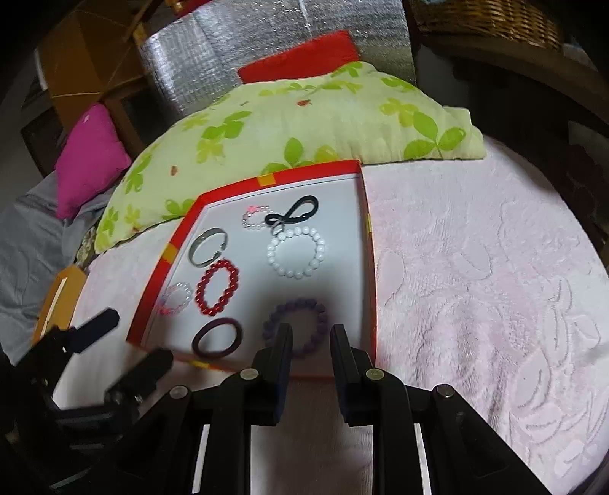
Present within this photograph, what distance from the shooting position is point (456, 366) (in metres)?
0.15

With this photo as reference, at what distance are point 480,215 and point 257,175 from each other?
31.9 cm

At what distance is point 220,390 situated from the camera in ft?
0.22

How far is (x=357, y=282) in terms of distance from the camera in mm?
209

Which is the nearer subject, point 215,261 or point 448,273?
point 448,273

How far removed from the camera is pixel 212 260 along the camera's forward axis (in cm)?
27.5

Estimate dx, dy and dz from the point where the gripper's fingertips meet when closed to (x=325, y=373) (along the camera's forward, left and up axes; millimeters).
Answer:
(38, -12, -44)

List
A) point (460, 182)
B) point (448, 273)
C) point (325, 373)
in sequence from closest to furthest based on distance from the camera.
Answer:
point (325, 373) < point (448, 273) < point (460, 182)

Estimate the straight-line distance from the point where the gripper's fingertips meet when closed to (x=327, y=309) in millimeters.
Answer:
73

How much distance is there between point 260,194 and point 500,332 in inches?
13.69

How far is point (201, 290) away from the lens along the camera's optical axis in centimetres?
24.7

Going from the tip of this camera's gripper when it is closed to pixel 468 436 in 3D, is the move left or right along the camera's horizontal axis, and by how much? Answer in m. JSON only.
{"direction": "right", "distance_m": 0.047}

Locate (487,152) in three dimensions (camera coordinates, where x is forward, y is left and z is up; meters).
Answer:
(0.301, -0.335, 0.217)

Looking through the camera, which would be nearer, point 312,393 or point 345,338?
point 345,338

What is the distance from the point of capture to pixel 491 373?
13.0 cm

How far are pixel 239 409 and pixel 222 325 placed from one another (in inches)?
6.65

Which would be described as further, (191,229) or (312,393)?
(191,229)

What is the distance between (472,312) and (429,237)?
0.09 metres

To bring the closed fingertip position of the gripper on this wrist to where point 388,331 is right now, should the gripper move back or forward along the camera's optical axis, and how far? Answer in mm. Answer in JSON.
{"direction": "forward", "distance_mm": 50}

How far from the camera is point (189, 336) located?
21.9cm

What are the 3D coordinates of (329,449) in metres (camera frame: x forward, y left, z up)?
(0.132, -0.015, -0.130)

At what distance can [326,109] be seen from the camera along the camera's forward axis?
28.3 centimetres

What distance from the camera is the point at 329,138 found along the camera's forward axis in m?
0.30

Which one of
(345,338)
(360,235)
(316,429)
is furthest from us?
(360,235)

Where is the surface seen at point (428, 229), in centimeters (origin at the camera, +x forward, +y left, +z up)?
(23.1, -13.2, 4.3)

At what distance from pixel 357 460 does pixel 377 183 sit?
31.3 centimetres

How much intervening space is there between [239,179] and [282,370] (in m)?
0.33
